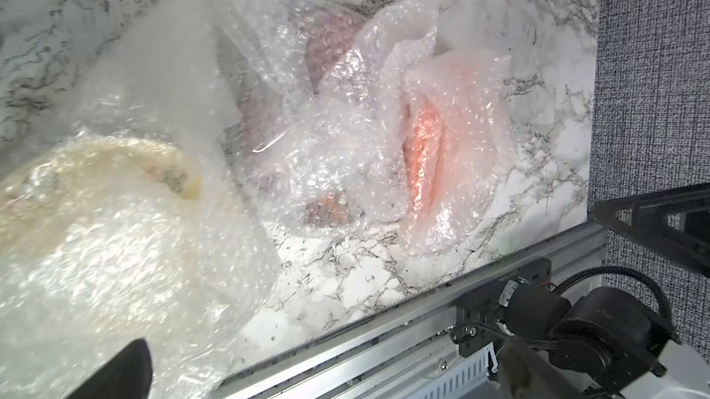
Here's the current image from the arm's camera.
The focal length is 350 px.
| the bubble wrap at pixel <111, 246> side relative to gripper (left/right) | left |
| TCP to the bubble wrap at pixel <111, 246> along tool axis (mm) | 71 |
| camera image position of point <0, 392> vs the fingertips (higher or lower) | lower |
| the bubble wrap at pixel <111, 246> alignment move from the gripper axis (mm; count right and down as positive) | [-100, 24] |
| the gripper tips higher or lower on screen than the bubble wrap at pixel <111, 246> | lower |
